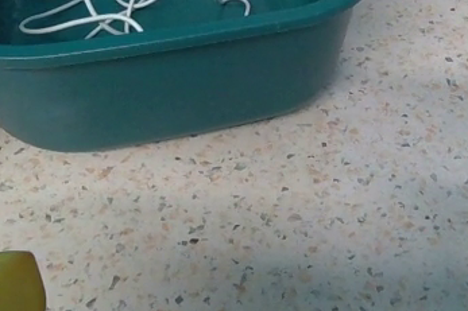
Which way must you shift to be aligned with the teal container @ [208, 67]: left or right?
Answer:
left
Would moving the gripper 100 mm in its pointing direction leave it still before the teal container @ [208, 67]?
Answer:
no
